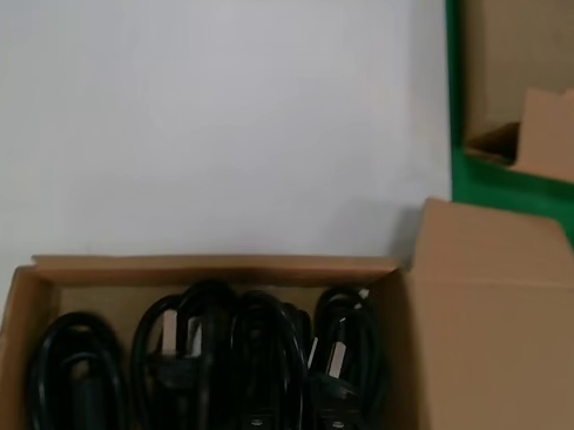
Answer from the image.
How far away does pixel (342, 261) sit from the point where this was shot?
23.0 centimeters
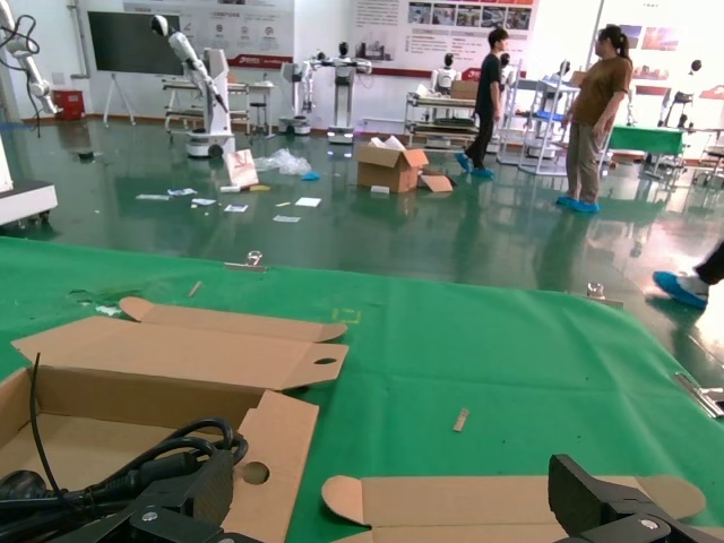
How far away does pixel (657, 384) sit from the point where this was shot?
51.7 centimeters
